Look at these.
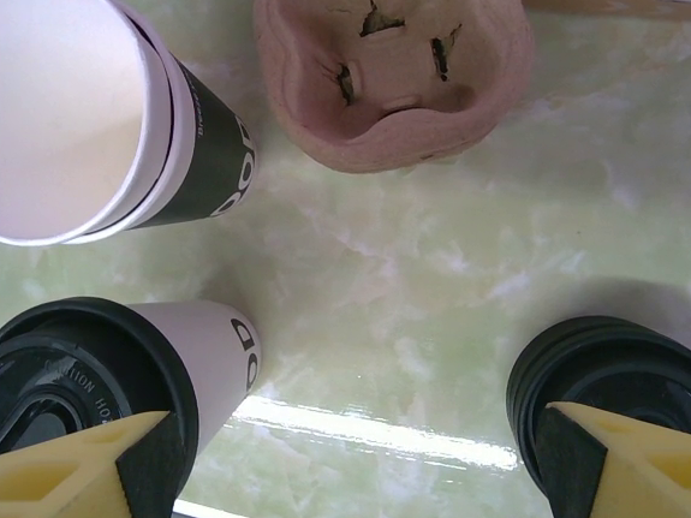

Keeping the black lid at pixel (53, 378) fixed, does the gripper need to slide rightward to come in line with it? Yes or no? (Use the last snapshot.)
No
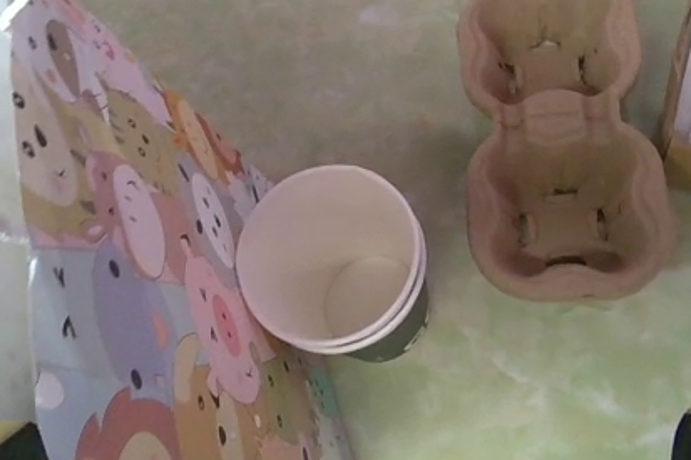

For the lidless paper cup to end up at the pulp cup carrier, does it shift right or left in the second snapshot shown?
Right
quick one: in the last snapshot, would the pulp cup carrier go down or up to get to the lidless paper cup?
Down
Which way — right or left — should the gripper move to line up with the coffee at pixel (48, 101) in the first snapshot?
Left
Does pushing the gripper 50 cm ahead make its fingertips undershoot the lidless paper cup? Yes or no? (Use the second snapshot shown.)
No
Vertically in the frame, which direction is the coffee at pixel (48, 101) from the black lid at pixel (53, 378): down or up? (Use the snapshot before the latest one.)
Up
